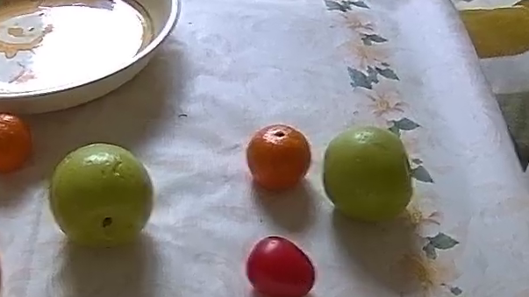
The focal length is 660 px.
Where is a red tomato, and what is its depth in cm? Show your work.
Position in the image: (279, 268)
Opposite edges: (254, 245), (304, 295)
Size in the image = sqrt((304 - 254)**2 + (295 - 245)**2) = 71 px
Actual size ~ 3.4 cm
Distance = focal length * actual size / size in the image = 660 * 3.4 / 71 = 31.6 cm
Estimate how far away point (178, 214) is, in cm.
36.0
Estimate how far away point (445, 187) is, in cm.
37.1
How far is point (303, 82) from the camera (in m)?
0.432
